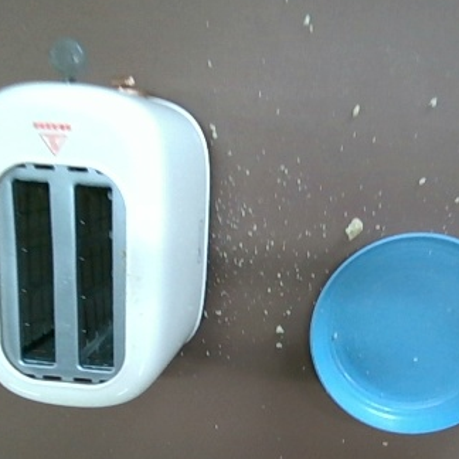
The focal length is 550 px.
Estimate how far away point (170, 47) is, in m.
0.477
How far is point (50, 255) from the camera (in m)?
0.398
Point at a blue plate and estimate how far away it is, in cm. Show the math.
Pixel: (415, 326)
Edges: (416, 234), (416, 432)
Apparent size = 432 − 234 = 198 px
Actual size ≈ 19.4 cm
Distance from the camera = focal length × actual size ÷ apparent size = 550 × 19.4 ÷ 198 = 53.9 cm
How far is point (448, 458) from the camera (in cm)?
57.0
